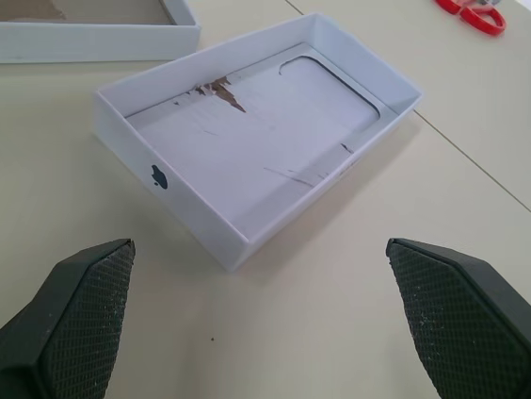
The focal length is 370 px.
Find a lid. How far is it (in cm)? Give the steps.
Position in the image: (252, 141)
Opposite edges: (201, 51), (325, 187)
Size in pixels = √((325 - 201)² + (187 - 51)²) = 184 px
Real size ≈ 10.0 cm
Distance = focal length × real size / size in pixels = 370 × 10.0 / 184 = 20.1 cm
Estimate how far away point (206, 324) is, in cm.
14.5
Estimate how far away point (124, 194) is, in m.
0.169
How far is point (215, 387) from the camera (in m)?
0.132
